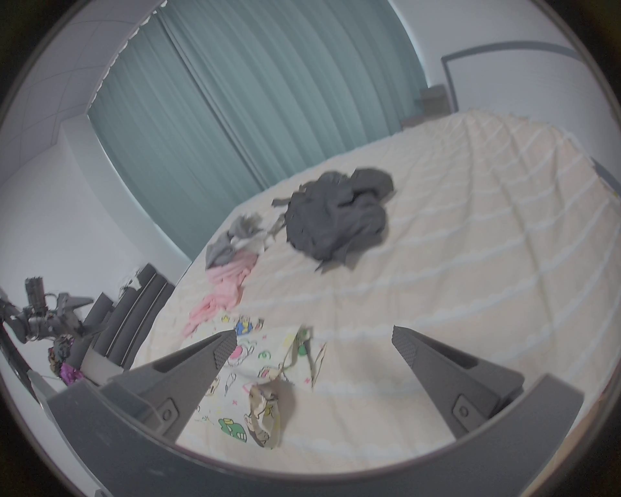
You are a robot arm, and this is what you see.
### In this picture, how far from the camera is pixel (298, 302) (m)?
0.316 m

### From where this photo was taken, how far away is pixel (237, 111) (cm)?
108.0 cm

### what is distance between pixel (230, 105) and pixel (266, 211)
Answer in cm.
110.8 cm

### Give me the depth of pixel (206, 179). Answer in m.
1.461 m

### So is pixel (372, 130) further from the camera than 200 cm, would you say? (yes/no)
no

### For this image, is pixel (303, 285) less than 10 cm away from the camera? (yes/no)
no

